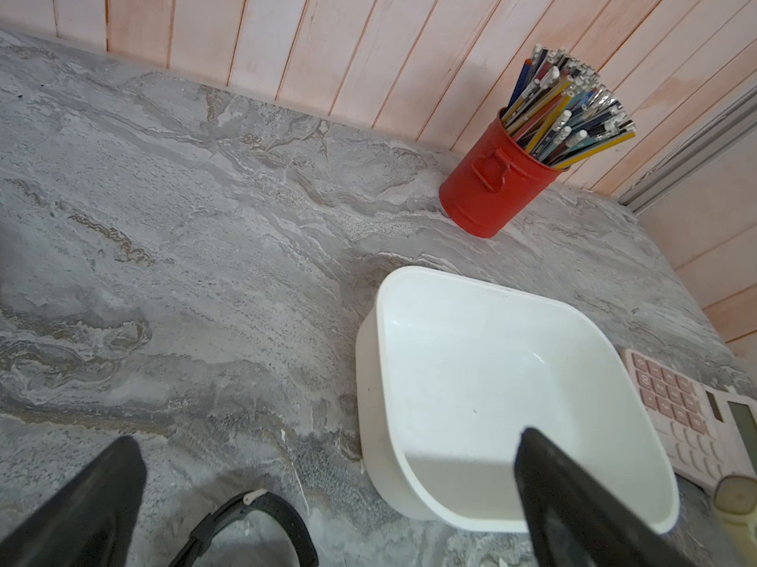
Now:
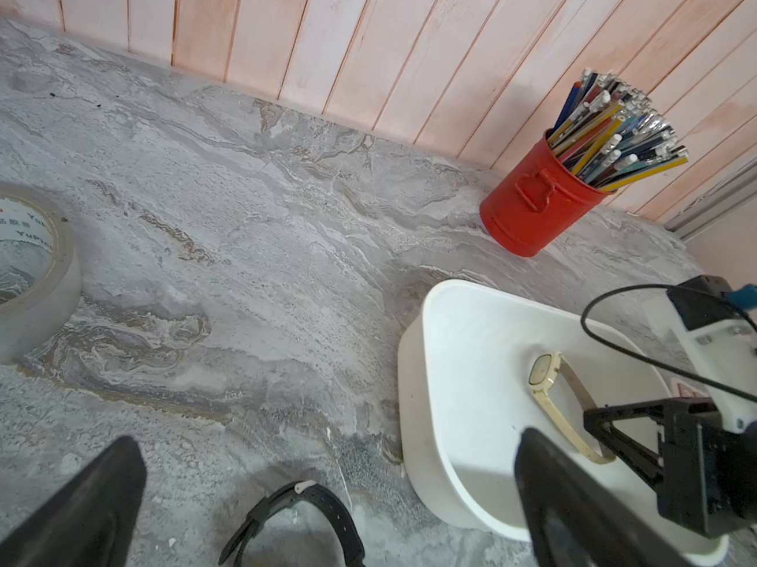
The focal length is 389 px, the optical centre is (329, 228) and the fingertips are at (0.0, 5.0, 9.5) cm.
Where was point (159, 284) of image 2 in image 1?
[92, 289]
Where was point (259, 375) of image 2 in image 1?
[206, 380]
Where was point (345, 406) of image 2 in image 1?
[301, 405]
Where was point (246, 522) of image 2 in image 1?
[189, 542]
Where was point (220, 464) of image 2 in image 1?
[162, 481]
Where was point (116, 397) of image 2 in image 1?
[41, 418]
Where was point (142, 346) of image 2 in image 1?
[71, 359]
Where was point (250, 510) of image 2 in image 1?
[194, 528]
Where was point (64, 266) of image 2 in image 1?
out of view
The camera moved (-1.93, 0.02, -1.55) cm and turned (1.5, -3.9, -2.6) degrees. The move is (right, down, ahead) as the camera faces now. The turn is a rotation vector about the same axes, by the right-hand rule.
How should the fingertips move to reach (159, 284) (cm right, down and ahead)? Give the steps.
Same point in image 1: (92, 289)
Lens distortion: small
With the camera's turn undone = (92, 289) rotated by (-1.5, 3.9, 2.6) degrees = (123, 287)
Parallax in x = 123 − 159 = -36 px
Pixels from centre = 123 − 329 = -206 px
Depth = (focal length × move right − pixels from centre × move ahead) ÷ parallax = (389 × (-1.93) − (-206) × (-1.55)) ÷ (-36) = (-750.77 − 319.3) ÷ (-36) = -1070.07 ÷ (-36) = 29.7 cm
Right of the camera ≈ -12.9 cm
Down from the camera ≈ 3.9 cm
Offset = (right, down, depth) − fingertips = (-12.9, 3.9, 29.7) − (0.0, 5.0, 9.5) = (-12.9, -1.1, 20.2) cm
Would closing now pinch that exact spot? no
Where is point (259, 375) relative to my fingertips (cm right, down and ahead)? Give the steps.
Same point in image 1: (206, 380)
Lens distortion: small
With the camera's turn undone = (206, 380) rotated by (-1.5, 3.9, 2.6) degrees = (227, 384)
Parallax in x = 227 − 259 = -32 px
Pixels from centre = 227 − 329 = -102 px
Depth = (focal length × move right − pixels from centre × move ahead) ÷ parallax = (389 × (-1.93) − (-102) × (-1.55)) ÷ (-32) = (-750.77 − 158.1) ÷ (-32) = -908.87 ÷ (-32) = 28.4 cm
Right of the camera ≈ -5.1 cm
Down from the camera ≈ 10.0 cm
Offset = (right, down, depth) − fingertips = (-5.1, 10.0, 28.4) − (0.0, 5.0, 9.5) = (-5.1, 5.0, 18.9) cm
Would closing now pinch that exact spot? no
